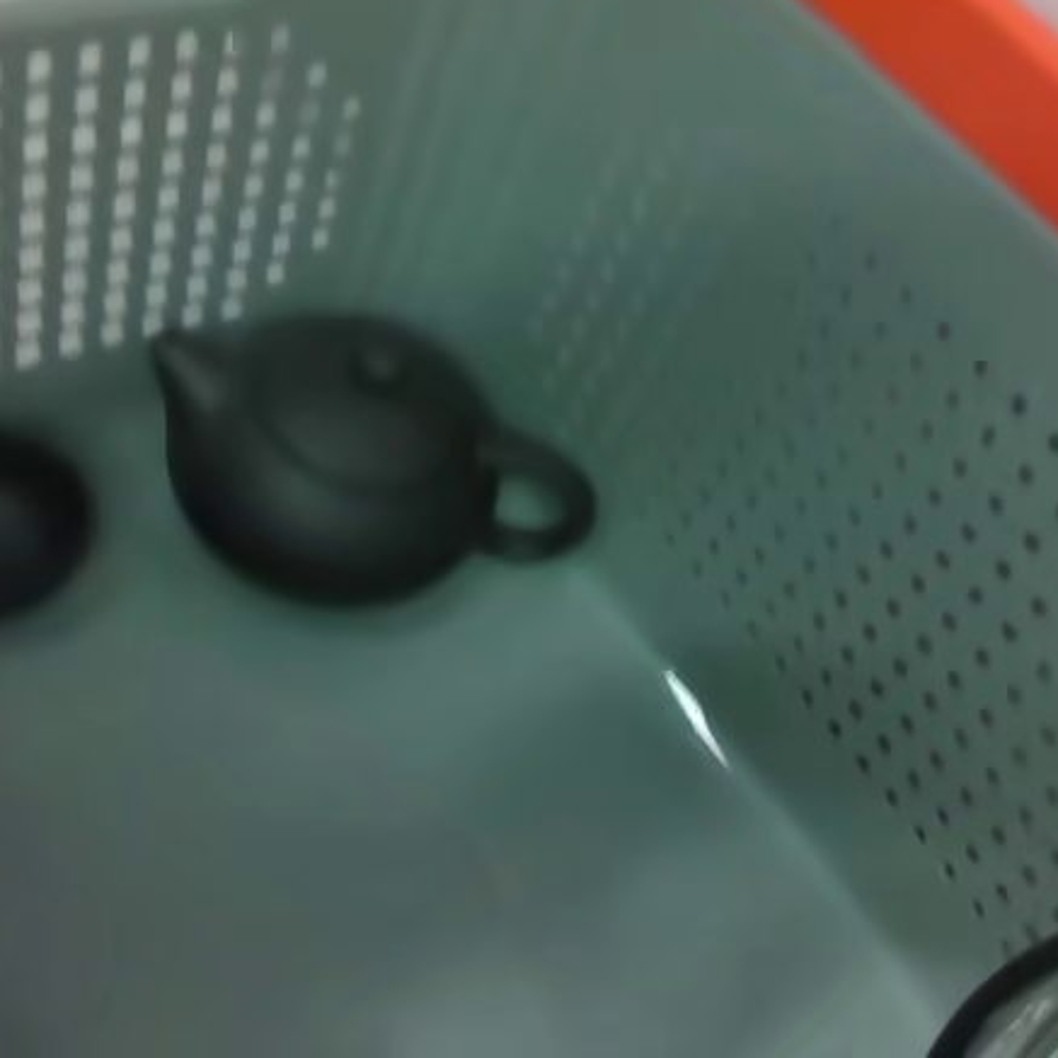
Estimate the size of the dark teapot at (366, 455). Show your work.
True size: about 8.7 cm
Opposite edges: (174, 479), (522, 436)
Size in pixels = sqrt((522 - 174)^2 + (479 - 436)^2) = 351 px
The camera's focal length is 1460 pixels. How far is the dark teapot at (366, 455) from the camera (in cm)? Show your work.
Distance from the camera = focal length * true size / size in pixels = 1460 * 8.7 / 351 = 36.2 cm
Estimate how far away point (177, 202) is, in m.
0.32
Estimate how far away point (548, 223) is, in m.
0.34
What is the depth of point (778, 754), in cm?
36.1
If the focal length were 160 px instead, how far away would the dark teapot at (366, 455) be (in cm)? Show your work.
Distance from the camera = focal length * true size / size in pixels = 160 * 8.7 / 351 = 4.0 cm
